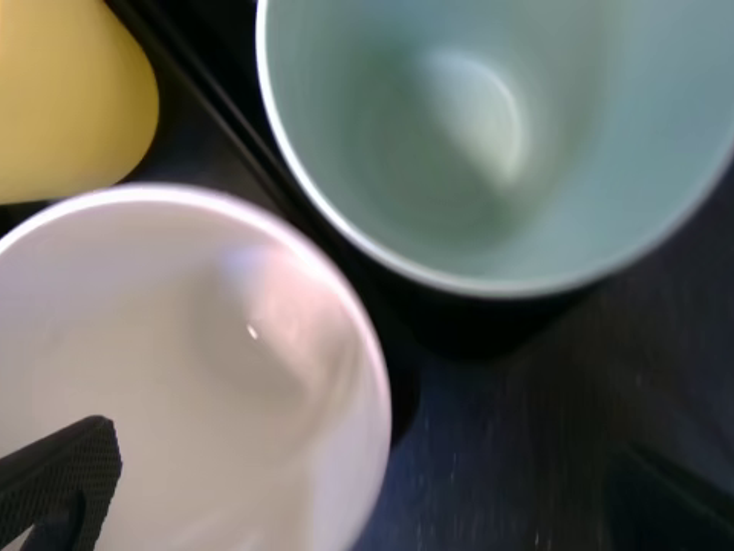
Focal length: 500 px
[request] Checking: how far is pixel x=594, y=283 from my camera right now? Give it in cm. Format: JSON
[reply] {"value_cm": 16.1}
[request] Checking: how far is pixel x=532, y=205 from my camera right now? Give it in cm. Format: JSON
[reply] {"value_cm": 14.0}
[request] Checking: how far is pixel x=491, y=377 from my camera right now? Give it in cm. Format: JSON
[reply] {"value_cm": 16.5}
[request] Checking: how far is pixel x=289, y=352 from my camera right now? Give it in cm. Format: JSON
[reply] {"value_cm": 15.8}
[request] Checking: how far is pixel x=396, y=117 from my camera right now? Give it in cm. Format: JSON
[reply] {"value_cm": 15.4}
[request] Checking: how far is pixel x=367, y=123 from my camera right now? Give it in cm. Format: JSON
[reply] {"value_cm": 15.2}
